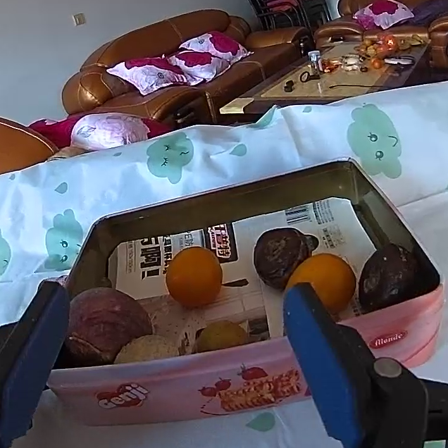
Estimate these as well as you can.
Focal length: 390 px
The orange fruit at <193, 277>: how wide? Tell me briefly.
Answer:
Width-wise, the orange fruit at <193, 277> comes in at 3.6 cm.
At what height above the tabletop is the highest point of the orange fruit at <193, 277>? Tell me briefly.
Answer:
The top of the orange fruit at <193, 277> is 3.0 cm above the tabletop.
